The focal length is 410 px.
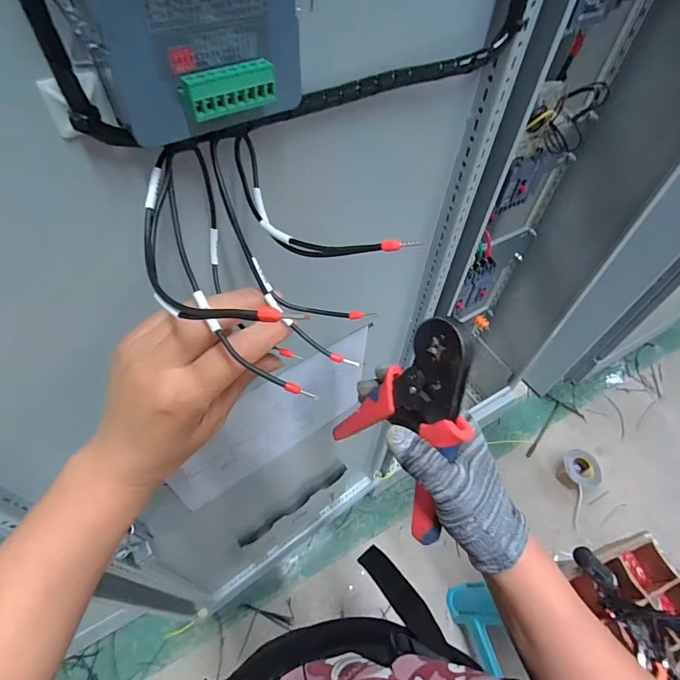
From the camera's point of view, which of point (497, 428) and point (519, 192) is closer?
point (519, 192)

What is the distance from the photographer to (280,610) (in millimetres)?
1170

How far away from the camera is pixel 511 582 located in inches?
10.88

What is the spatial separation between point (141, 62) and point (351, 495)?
107.2 centimetres

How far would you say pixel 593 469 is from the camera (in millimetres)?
1401

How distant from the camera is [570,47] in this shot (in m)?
0.62

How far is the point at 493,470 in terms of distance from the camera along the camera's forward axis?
28.5cm

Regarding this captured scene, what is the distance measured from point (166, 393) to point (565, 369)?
165.0 centimetres

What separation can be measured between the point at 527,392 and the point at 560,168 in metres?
0.94

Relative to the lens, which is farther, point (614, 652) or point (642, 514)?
point (642, 514)

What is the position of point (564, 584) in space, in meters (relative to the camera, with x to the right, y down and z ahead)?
(0.158, 0.173, 0.289)

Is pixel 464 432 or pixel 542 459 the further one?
pixel 542 459

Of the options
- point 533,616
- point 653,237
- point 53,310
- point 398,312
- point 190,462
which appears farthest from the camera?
point 653,237

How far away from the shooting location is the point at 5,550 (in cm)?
23.9

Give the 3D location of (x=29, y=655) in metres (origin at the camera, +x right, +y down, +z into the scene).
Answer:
(-0.173, 0.175, 0.227)

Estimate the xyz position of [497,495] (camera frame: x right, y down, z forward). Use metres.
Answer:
(0.108, 0.107, 0.281)

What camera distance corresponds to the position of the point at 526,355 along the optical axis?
4.453ft

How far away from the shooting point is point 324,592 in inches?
47.29

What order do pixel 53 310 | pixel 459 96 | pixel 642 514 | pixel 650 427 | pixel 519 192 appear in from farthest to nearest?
pixel 650 427
pixel 642 514
pixel 519 192
pixel 53 310
pixel 459 96

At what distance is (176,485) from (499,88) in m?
0.54

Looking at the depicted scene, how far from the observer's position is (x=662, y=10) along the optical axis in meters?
0.69

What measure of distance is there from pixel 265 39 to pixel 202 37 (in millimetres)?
31

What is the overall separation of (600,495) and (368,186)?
145.1cm
